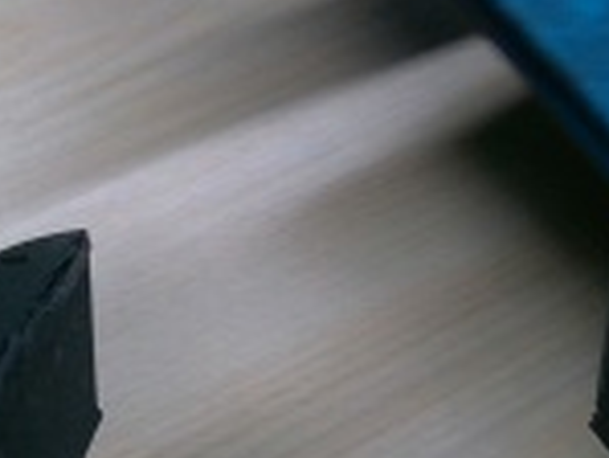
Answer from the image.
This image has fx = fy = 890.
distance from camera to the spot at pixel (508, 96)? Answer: 0.167 m
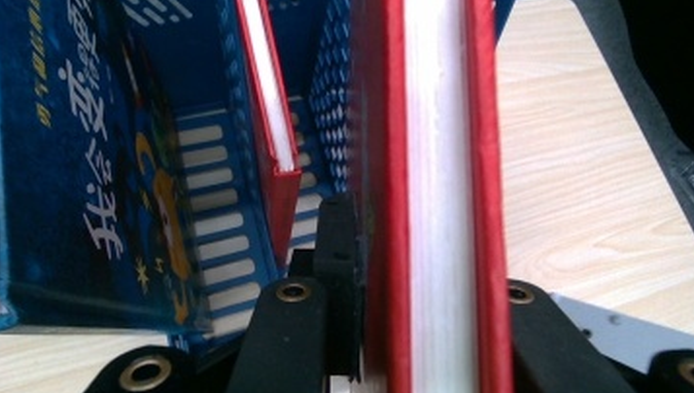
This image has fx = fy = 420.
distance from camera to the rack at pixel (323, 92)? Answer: 0.386 m
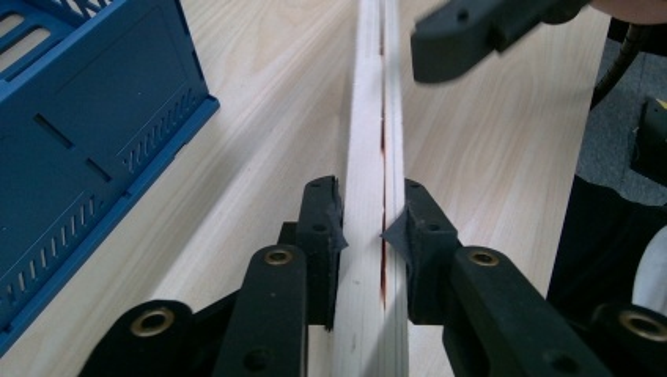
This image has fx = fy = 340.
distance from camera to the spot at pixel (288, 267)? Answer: 0.068 m
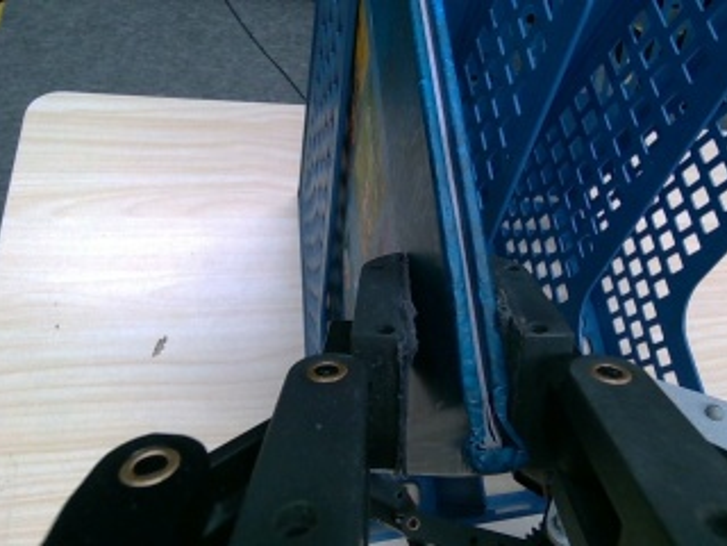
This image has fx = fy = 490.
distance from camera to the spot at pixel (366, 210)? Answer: 0.176 m
